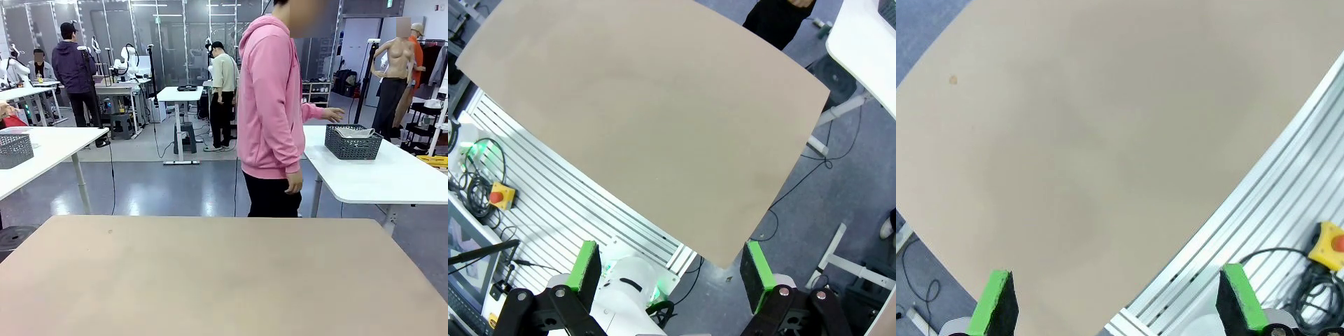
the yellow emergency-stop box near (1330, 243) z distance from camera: 62.1 centimeters
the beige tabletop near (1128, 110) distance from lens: 59.0 centimeters
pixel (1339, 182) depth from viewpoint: 69.0 centimeters
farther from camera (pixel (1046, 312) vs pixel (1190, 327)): Pixel (1190, 327)
